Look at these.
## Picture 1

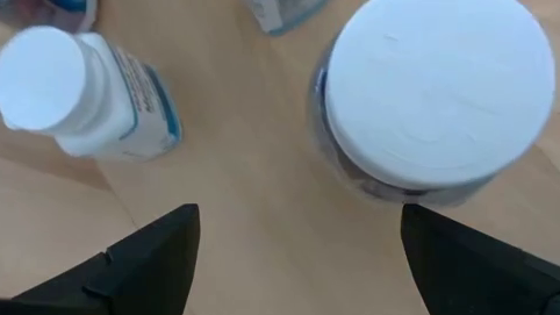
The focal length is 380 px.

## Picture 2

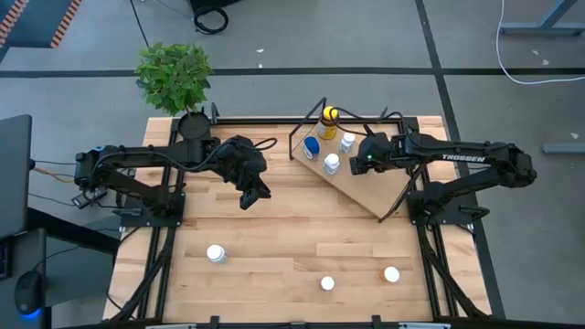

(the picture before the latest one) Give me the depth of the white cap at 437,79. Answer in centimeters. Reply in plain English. From where the picture was taken, the white cap at 437,79 is about 8 cm away.
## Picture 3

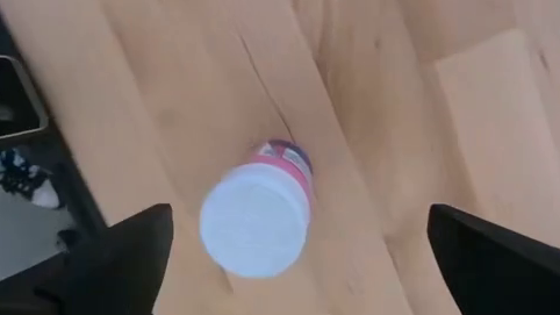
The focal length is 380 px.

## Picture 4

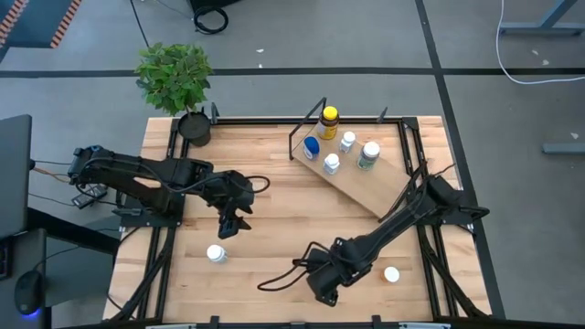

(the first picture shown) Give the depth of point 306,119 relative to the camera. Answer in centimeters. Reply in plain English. The range from the camera to point 306,119 is 21 cm.
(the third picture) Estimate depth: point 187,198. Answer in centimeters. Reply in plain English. The estimated depth of point 187,198 from the camera is 21 cm.
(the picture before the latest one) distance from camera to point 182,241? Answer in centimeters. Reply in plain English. By my estimate, point 182,241 is 22 cm from the camera.
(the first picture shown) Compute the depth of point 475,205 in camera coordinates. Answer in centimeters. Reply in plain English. The camera's distance to point 475,205 comes out to 19 cm.
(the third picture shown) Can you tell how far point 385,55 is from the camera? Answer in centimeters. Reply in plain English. The distance from the camera to point 385,55 is 19 cm.
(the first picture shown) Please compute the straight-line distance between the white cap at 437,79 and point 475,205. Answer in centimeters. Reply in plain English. The white cap at 437,79 and point 475,205 sit about 13 cm from each other.
